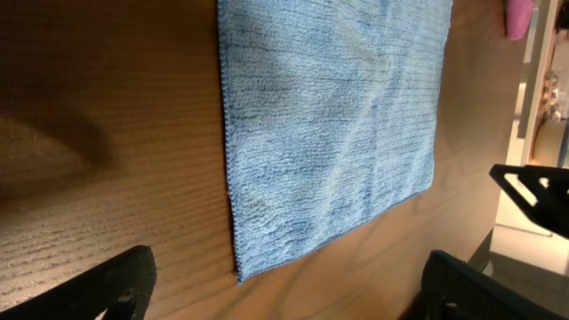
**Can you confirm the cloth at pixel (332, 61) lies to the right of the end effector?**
Yes

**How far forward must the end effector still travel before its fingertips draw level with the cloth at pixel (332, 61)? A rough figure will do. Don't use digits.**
Fourteen centimetres

